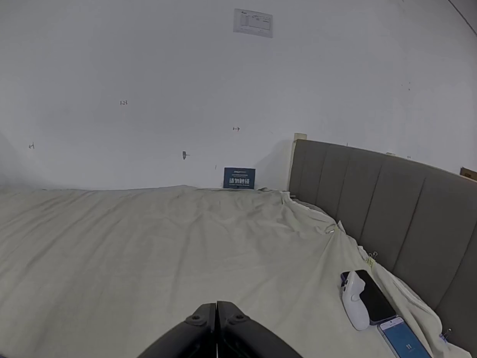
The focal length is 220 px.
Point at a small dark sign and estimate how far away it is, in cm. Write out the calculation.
Location: (234, 177)
Edge pixels: (224, 177), (254, 179)
Apparent size = √((254 - 224)² + (179 - 177)²) = 30 px
Real size ≈ 17.5 cm
Depth = focal length × real size / apparent size = 220 × 17.5 / 30 = 128.3 cm
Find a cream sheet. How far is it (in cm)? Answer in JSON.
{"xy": [62, 282], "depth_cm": 38.7}
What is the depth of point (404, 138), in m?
1.249
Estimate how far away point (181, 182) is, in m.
1.193
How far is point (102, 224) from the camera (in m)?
0.664
